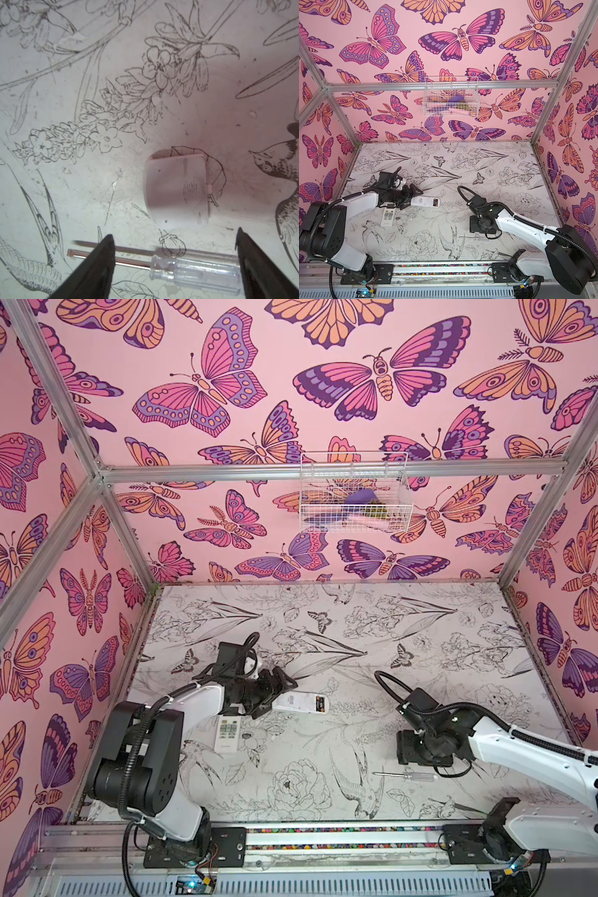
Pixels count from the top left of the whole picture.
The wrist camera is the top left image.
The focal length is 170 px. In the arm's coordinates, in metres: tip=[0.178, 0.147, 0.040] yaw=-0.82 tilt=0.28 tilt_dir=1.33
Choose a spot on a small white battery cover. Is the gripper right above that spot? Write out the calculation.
Small white battery cover: pixel (178, 190)
Going straight down, the gripper lands at: (180, 208)
Offset right in the picture: about 0.000 m
Offset up in the picture: about 0.014 m
Picture right, in the arm's axes = (cos(yaw), sin(yaw)) = (cos(-0.82), sin(-0.82)) = (0.682, -0.731)
Picture up, in the arm's axes = (-sin(yaw), cos(yaw)) = (0.731, 0.682)
Move = offset right * picture right + offset up * picture up = 0.000 * (0.682, -0.731) + 0.014 * (0.731, 0.682) = (0.010, 0.010) m
Target = tip + move = (0.178, 0.147) + (0.010, 0.010) = (0.188, 0.157) m
Distance to move = sqrt(0.010^2 + 0.010^2) = 0.014 m
Lined up (within 0.02 m)? 0.014 < 0.02, so yes
